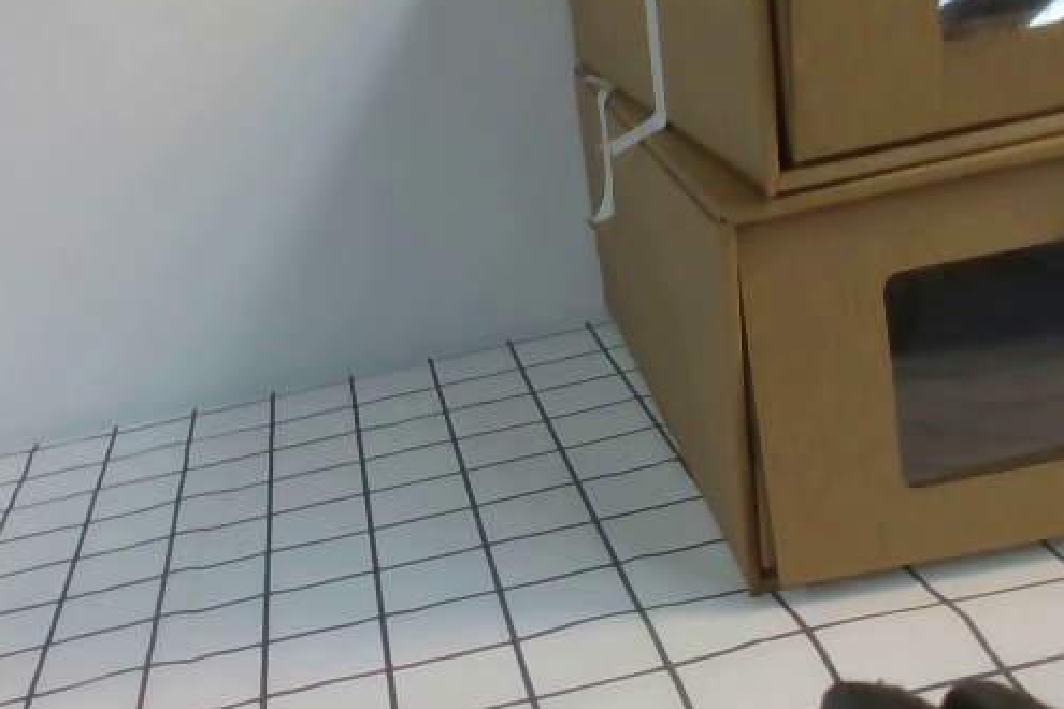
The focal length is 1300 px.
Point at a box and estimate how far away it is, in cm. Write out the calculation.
Location: (817, 424)
Edges: (855, 183), (855, 574)
Span in pixels = 574 − 183 = 391 px
Physical span ≈ 13.9 cm
Distance = focal length × physical span / span in pixels = 1300 × 13.9 / 391 = 46.2 cm
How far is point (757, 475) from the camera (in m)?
0.465
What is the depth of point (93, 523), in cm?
67.4
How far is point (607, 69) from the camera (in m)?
0.639
